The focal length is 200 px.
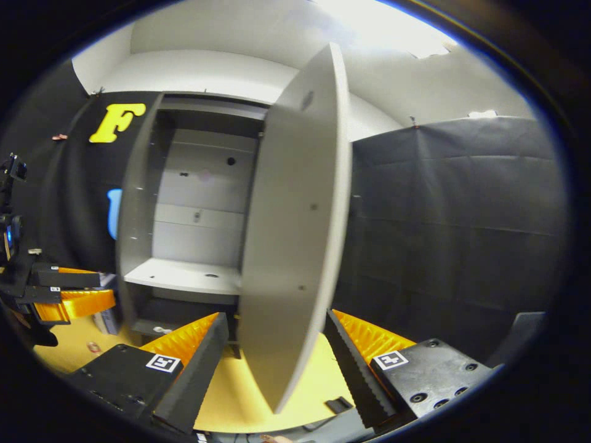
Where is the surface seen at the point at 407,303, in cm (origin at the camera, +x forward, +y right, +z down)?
(80.4, 57.7, 45.5)

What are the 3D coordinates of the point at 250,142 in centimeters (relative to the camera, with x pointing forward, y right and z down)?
(79.4, -18.9, -39.9)

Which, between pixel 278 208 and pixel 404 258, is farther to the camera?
pixel 404 258

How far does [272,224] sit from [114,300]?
2.414ft

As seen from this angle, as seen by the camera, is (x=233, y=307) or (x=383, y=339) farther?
(x=233, y=307)

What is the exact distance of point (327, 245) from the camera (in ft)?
0.601

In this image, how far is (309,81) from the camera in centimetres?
25.8

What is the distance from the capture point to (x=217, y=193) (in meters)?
0.745

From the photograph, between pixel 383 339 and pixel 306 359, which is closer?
pixel 383 339

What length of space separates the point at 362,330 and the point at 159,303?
2.695 ft

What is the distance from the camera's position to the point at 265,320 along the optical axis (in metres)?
0.308

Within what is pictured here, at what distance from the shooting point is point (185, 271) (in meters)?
0.585

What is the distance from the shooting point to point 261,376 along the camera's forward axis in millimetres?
285

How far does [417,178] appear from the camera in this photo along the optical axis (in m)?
0.896

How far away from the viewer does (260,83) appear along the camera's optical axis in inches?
41.70

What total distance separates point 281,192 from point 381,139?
3.718 feet

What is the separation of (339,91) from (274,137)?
246 millimetres
